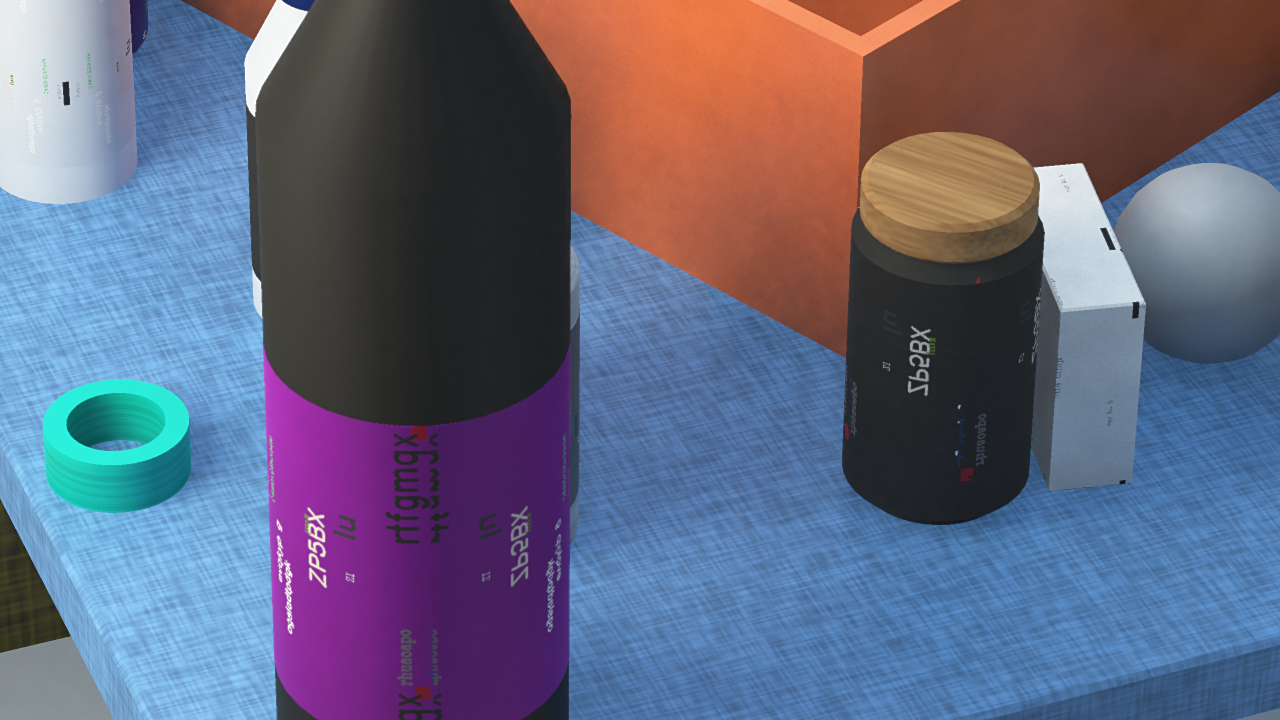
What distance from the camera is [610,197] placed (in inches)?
73.53

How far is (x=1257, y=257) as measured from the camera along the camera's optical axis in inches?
69.83

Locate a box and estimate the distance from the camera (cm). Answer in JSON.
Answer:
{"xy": [1084, 340], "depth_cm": 172.2}

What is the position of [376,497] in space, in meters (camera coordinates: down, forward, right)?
(0.039, 1.534, -0.074)

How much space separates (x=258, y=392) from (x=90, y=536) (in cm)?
9.3

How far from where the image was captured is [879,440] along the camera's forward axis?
1.723m

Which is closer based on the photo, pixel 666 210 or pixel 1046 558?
pixel 1046 558

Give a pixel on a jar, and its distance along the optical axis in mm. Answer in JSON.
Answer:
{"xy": [942, 328], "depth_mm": 1689}

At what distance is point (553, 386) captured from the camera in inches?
60.65

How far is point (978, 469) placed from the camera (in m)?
1.723

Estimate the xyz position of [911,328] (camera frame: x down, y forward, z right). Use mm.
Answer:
(-10, 1692, 85)

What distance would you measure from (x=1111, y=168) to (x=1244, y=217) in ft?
0.393

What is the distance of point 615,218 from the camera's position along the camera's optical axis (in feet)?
6.137

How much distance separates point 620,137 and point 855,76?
125mm

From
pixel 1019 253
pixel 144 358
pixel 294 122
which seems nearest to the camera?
pixel 294 122

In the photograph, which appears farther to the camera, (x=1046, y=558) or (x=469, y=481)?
(x=1046, y=558)

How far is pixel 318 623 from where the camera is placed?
61.91 inches

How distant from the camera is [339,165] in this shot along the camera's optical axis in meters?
1.477

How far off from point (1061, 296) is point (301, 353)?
0.304 metres
